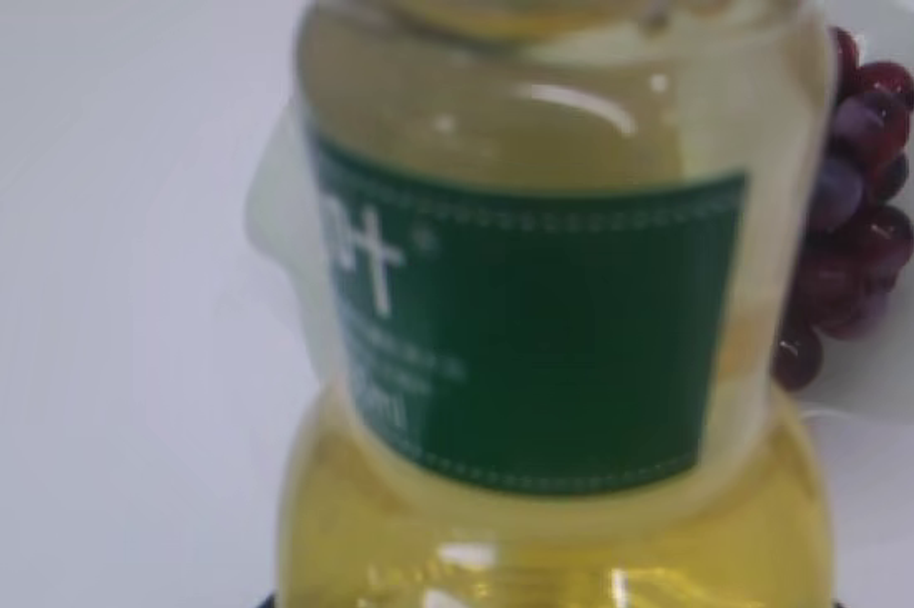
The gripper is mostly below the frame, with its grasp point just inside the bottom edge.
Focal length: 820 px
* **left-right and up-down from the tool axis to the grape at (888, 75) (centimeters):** right 8.8; up 6.8
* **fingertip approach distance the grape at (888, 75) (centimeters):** 12.5
